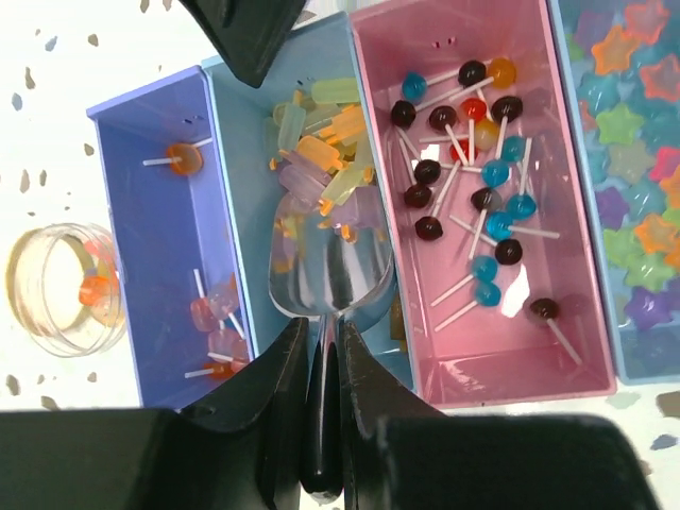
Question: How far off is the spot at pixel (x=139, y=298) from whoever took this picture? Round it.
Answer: Approx. 23 cm

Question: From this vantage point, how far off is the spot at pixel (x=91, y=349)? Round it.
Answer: Approx. 32 cm

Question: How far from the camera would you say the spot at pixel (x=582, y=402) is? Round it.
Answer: Approx. 22 cm

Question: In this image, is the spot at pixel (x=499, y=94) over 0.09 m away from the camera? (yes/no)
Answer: Yes

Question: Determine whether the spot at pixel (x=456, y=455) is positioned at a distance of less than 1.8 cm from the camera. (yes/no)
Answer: No

